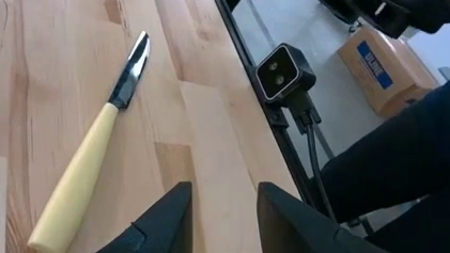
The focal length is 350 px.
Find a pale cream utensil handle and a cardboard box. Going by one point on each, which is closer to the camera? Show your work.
Pale cream utensil handle: at (59, 223), depth ≈ 17.3 cm
Cardboard box: at (386, 67), depth ≈ 247.3 cm
Depths: 17.3 < 247.3
Closer to the camera: pale cream utensil handle
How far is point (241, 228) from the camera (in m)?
0.24
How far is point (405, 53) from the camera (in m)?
2.53
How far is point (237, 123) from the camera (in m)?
0.32
